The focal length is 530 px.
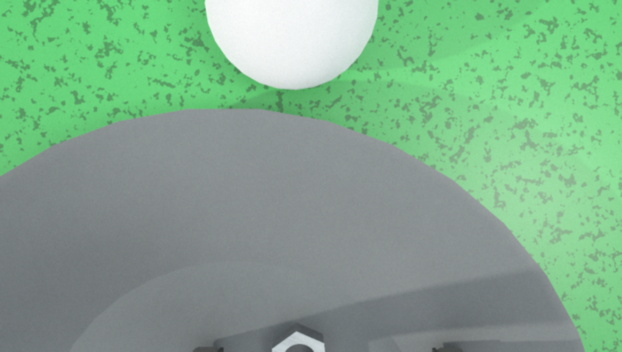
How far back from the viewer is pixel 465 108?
17.1cm

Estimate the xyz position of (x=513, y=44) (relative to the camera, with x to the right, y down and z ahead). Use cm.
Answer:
(6.5, -4.2, 17.0)

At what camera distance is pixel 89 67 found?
6.65 inches

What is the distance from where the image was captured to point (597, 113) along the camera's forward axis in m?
0.172

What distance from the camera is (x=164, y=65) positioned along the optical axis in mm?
169

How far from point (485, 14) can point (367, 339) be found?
111mm

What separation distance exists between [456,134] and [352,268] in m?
0.055

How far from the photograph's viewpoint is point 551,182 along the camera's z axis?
0.173 m

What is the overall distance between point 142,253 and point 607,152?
6.01 inches

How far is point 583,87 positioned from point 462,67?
40 mm

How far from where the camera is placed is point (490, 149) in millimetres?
172

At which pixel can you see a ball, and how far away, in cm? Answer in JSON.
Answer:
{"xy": [292, 37], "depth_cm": 12.7}

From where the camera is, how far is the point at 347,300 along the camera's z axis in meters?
0.171

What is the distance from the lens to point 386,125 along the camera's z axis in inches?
6.75

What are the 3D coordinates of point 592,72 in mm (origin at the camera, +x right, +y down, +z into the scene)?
(91, -33, 171)
